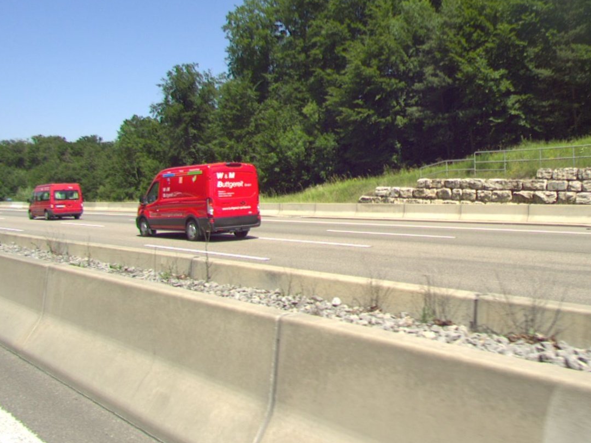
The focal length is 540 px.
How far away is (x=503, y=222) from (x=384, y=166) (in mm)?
19818

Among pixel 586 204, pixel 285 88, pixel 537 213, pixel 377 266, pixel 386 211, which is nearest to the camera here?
pixel 377 266

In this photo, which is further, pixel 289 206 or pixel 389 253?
pixel 289 206

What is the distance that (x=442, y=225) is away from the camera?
949 inches

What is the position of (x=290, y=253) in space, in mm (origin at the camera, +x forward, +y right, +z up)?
(14312, -98, -791)

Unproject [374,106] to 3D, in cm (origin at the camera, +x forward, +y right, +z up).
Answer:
(4439, 662, 931)

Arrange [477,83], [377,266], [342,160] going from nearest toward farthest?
[377,266] → [477,83] → [342,160]

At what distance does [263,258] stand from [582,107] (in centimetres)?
3057

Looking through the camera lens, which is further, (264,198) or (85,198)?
(85,198)

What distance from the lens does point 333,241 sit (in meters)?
17.5

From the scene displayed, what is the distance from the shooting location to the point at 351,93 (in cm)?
4302

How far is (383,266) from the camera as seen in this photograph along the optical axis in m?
11.1

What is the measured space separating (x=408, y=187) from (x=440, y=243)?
779 inches

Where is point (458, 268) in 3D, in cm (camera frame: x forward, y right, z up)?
(1036, 317, -91)

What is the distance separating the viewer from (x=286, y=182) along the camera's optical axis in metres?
15.6

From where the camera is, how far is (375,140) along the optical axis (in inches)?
1750

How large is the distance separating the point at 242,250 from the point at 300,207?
2013 millimetres

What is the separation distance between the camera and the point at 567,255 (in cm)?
1184

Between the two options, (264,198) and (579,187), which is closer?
(264,198)

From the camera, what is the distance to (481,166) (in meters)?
31.4

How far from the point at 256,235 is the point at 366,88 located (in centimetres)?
2891

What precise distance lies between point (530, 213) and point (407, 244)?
10231 mm

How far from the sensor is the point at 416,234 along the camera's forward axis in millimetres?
19428
